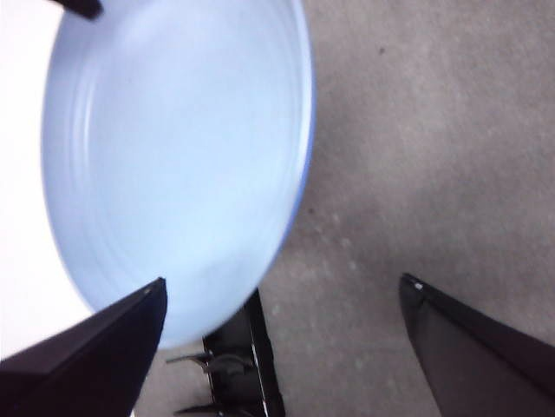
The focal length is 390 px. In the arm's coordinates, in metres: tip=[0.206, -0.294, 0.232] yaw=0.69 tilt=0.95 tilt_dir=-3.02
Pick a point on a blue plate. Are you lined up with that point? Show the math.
Blue plate: at (178, 122)
Where the gripper would land if lowered vertically: (524, 266)
Error right in the image ≈ -0.103 m
Error up in the image ≈ 0.087 m
Image right, in the arm's axes = (cos(yaw), sin(yaw)) = (cos(0.69), sin(0.69)) = (0.771, 0.637)
Image up, in the arm's axes = (-sin(yaw), cos(yaw)) = (-0.637, 0.771)
Move = error right × image right + error up × image up = -0.103 × (0.771, 0.637) + 0.087 × (-0.637, 0.771) = (-0.135, 0.001) m
Goal = tip + move = (0.206, -0.294) + (-0.135, 0.001) = (0.071, -0.293) m
Distance to move = √((-0.135)² + 0.001²) = 0.135 m
Lined up (within 0.02 m)? 0.135 ≥ 0.02, so no
